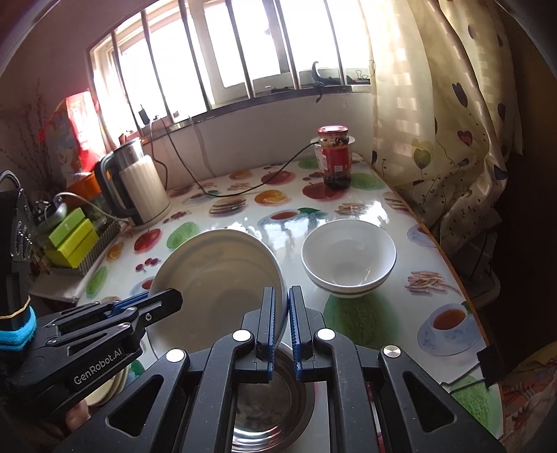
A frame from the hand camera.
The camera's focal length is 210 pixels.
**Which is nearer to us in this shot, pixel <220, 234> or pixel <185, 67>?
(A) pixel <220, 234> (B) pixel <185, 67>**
A

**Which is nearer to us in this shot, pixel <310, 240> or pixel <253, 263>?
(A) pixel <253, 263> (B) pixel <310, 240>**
A

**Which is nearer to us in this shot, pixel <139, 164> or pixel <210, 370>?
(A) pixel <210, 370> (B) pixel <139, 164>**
A

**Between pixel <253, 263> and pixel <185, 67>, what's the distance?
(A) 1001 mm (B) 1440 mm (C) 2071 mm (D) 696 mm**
D

